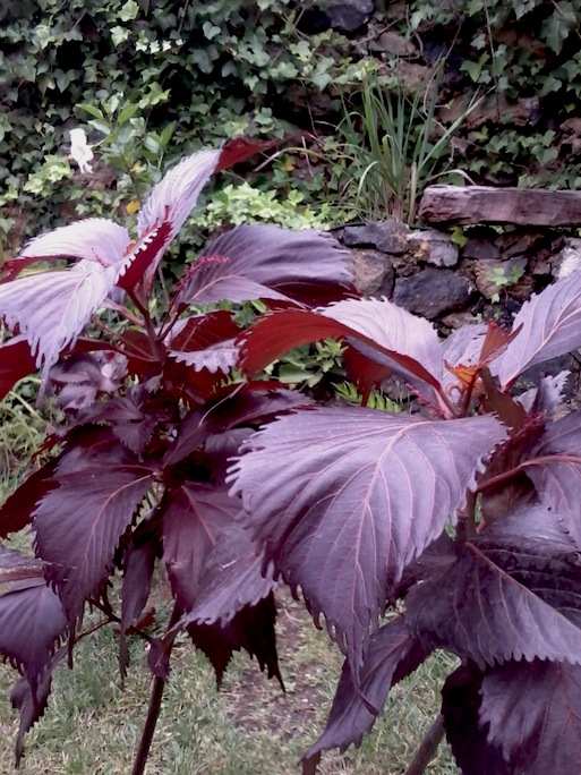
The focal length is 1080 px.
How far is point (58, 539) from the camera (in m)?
0.822
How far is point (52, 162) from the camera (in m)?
3.123
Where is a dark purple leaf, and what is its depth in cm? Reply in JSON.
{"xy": [357, 501], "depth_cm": 68.0}
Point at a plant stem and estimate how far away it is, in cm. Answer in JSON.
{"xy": [467, 519], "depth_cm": 81.7}
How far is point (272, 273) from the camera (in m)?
0.889
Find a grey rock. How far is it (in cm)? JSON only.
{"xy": [432, 292], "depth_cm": 264.4}
